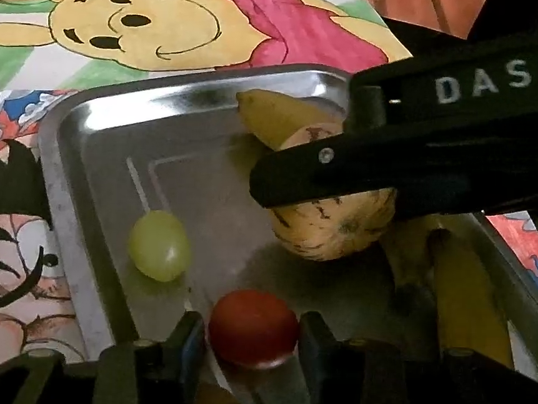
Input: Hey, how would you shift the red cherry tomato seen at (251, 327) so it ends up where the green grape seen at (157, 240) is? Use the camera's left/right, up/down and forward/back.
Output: 0.036 metres to the left, 0.028 metres up, 0.021 metres forward
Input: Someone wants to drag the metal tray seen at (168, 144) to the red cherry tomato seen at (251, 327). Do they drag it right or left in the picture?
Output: right
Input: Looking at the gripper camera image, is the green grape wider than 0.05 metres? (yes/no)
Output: no
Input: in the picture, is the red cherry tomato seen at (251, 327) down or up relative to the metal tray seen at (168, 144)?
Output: down
